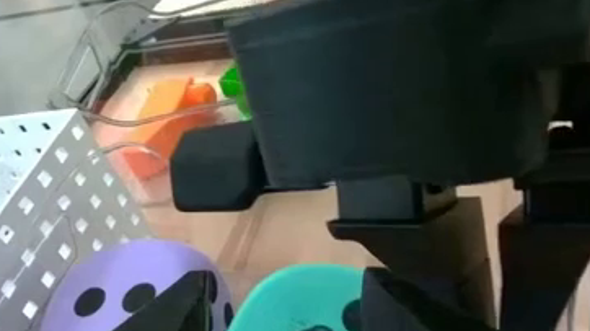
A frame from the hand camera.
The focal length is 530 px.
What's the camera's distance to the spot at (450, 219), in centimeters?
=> 14.3cm, roughly.
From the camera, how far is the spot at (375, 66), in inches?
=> Depth: 3.0in.
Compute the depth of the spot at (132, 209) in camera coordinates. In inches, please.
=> I'd estimate 14.2in.
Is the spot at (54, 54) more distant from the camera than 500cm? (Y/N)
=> N
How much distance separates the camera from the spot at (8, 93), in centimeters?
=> 276.1cm, roughly.
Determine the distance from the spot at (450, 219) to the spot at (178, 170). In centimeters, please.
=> Estimated: 8.3cm.
